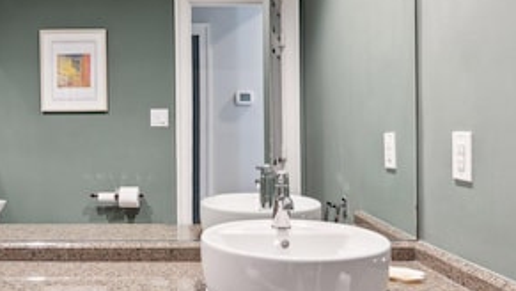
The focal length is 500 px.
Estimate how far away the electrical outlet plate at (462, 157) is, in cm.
117.7
